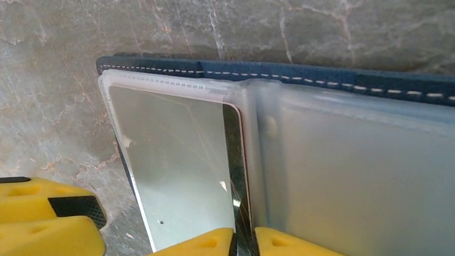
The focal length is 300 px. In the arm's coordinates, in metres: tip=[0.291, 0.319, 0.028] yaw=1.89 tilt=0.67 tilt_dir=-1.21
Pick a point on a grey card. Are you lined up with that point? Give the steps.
Grey card: pixel (181, 169)
Where the gripper would land if it went straight down: (245, 240)
Gap right in the image ~ -0.026 m
Gap up in the image ~ 0.017 m
Image right, in the arm's axes = (cos(yaw), sin(yaw)) = (cos(1.89), sin(1.89)) = (-0.314, 0.949)
Image up, in the arm's axes = (-sin(yaw), cos(yaw)) = (-0.949, -0.314)
Move = gap right * image right + gap up * image up = -0.026 * (-0.314, 0.949) + 0.017 * (-0.949, -0.314) = (-0.008, -0.030) m
New position = tip + move = (0.291, 0.319) + (-0.008, -0.030) = (0.283, 0.289) m
Distance to move = sqrt((-0.008)**2 + (-0.030)**2) = 0.031 m
Lined up (within 0.02 m)? 0.031 >= 0.02, so no
